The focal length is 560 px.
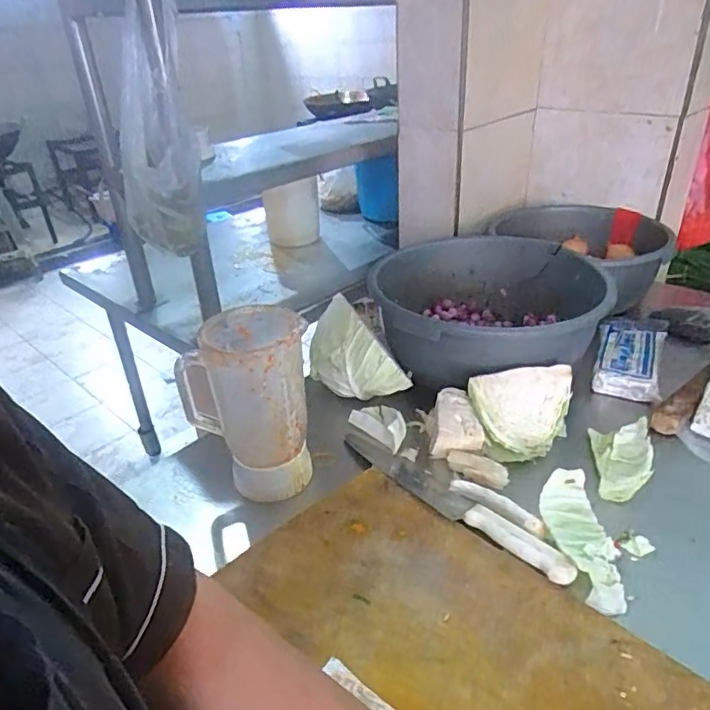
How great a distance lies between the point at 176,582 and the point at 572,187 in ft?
3.776

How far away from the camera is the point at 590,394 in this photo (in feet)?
2.847

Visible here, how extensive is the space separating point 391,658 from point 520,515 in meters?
0.225

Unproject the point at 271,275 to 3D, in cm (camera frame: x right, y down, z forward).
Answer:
(-19.3, -18.4, 129.6)

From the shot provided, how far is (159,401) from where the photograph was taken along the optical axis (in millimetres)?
2339

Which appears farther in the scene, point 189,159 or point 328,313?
point 328,313

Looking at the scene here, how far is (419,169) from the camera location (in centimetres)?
113.6

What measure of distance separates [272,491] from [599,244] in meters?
0.877

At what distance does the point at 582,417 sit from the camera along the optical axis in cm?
87.0

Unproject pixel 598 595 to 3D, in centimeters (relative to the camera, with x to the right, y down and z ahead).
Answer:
(24.5, 24.2, 56.4)

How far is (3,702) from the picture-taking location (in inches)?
6.55

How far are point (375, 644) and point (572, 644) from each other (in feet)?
0.586

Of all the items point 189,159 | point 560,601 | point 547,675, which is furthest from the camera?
point 189,159

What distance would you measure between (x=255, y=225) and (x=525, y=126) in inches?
29.15

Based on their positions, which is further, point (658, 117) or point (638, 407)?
point (658, 117)

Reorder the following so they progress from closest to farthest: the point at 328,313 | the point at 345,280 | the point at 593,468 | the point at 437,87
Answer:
the point at 593,468 < the point at 328,313 < the point at 437,87 < the point at 345,280

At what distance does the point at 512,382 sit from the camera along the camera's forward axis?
0.752 meters

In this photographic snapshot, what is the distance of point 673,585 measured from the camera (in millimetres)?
572

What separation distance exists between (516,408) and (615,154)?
70.2 cm

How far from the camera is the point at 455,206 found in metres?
1.147

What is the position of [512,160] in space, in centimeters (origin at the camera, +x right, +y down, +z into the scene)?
(33.2, -41.0, 118.0)

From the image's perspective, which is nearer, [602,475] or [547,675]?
[547,675]

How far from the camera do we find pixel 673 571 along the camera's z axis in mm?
587
